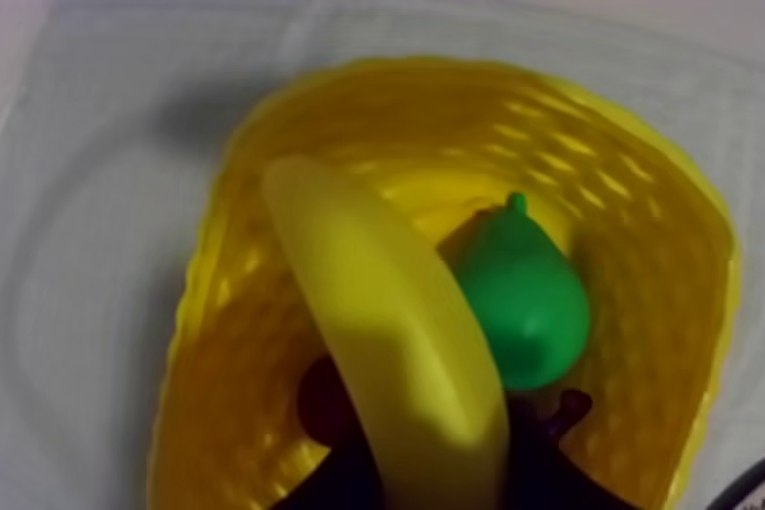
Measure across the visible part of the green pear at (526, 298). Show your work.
Actual size ≈ 7.5 cm
Edges: (488, 212), (561, 374)
Apparent size = √((561 − 488)² + (374 − 212)²) = 178 px
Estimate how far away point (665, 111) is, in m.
0.25
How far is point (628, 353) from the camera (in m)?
0.19
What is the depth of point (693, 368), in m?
0.15
